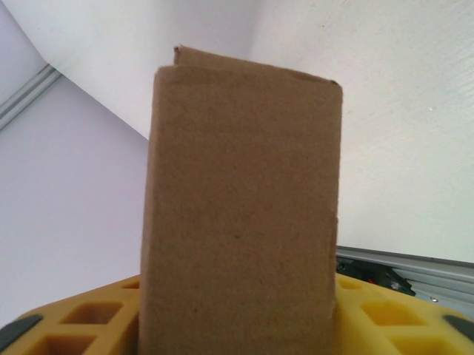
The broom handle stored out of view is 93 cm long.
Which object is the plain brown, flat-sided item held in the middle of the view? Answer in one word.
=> Box
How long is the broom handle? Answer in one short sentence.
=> The broom handle is 93 cm long.
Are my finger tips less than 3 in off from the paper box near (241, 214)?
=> Yes
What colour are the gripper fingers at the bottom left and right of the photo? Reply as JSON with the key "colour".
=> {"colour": "yellow"}
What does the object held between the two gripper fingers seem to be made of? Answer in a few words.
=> Brown corrugated cardboard
